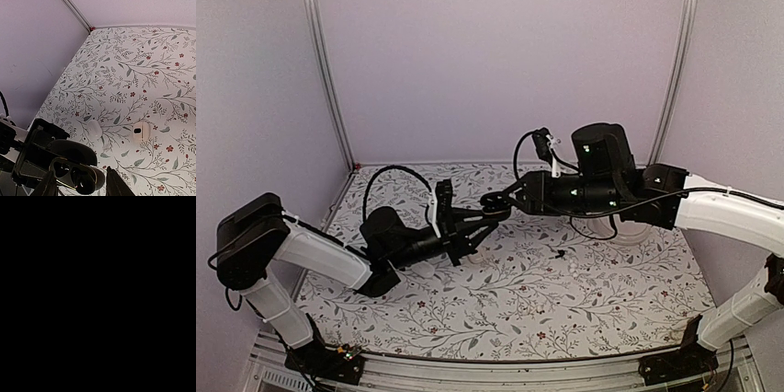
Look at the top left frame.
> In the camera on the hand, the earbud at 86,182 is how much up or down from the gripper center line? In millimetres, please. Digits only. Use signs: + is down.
+7
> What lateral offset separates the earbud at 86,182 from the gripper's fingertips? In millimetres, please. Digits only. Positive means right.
+4
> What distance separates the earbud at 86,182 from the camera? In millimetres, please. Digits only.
96
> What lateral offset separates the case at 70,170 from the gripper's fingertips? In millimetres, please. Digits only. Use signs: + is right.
-9
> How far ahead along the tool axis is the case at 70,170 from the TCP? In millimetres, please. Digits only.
19
